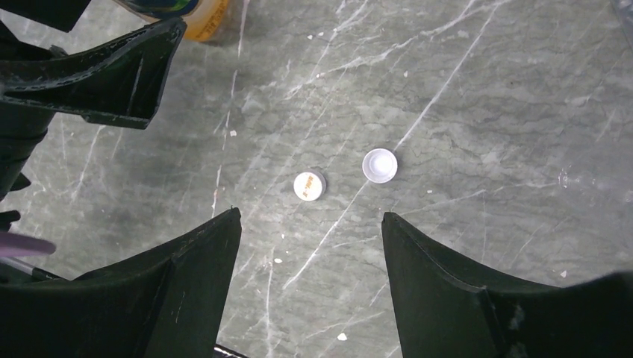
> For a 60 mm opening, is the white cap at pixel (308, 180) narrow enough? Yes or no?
Yes.
